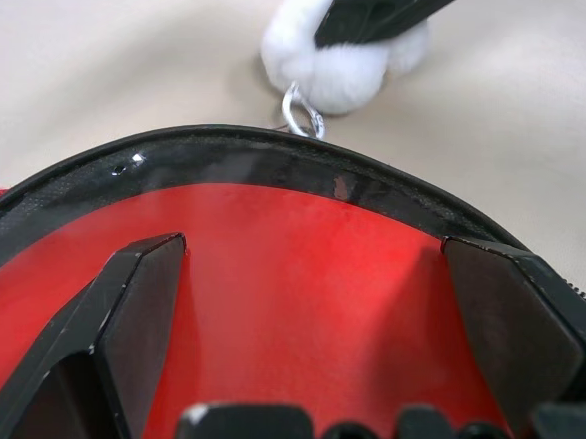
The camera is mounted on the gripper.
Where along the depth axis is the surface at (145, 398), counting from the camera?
7.1 cm, roughly.
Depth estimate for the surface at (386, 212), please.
It's about 11.2 cm away.
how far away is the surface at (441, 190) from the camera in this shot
11.2 cm.
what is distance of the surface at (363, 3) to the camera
Around 12.9 cm.
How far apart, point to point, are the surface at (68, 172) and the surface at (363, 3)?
The distance is about 10.6 cm.
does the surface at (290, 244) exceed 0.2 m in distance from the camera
Nope.
